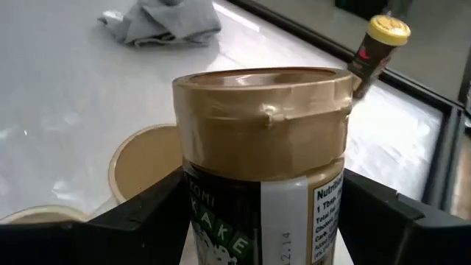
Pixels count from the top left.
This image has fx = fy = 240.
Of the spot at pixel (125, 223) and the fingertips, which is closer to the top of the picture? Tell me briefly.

The fingertips are nearer the top of the picture than the spot at pixel (125, 223).

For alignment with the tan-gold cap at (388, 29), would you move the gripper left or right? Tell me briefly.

Horizontally, the tan-gold cap at (388, 29) is offset from the gripper to the right.

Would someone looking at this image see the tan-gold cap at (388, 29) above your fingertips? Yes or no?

Yes.

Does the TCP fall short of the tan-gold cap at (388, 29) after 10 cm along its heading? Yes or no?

yes

